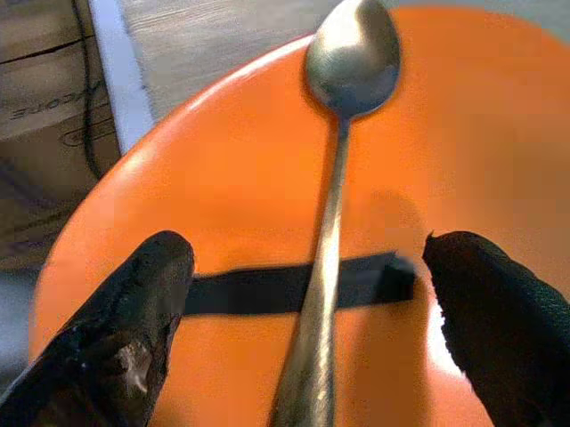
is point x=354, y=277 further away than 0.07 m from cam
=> Yes
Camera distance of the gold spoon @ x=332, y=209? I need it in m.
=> 0.121 m
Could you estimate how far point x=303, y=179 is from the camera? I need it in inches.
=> 5.2 in
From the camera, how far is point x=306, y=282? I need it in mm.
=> 114 mm
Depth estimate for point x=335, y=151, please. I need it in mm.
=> 135 mm
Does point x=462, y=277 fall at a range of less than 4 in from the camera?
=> Yes
